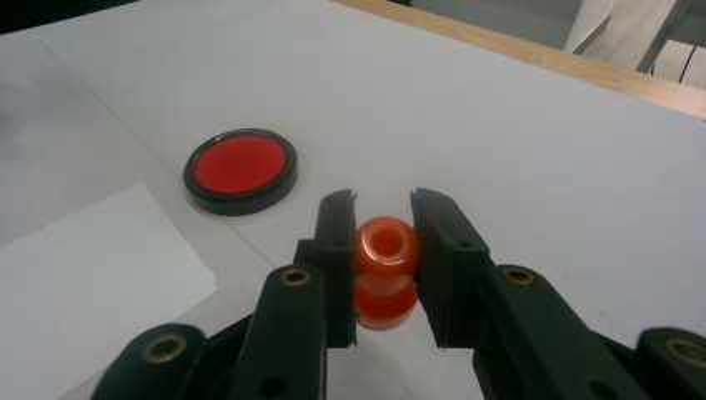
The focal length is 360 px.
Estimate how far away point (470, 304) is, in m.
0.076
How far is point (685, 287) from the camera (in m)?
0.171
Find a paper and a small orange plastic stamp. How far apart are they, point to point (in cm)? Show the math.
Paper: pixel (104, 275), depth ≈ 18.2 cm
Small orange plastic stamp: pixel (385, 237), depth ≈ 9.6 cm
Difference across the image ≈ 13.7 cm
Depth difference = 18.2 - 9.6 = 8.6 cm
Straight-line distance = √(difference across the image² + depth difference²) = √(13.7² + 8.6²) = 16.2 cm
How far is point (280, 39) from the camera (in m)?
0.378
